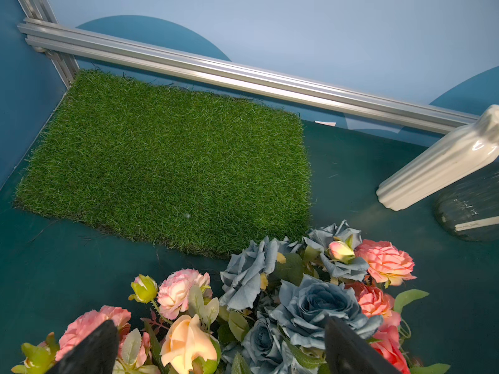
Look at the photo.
what correction lines the end effector up with the white ribbed vase at <453, 165>? horizontal and vertical
Right: 32cm and up: 0cm
Determine the axial distance between the fingertips and the white ribbed vase at <453, 165>.
21cm
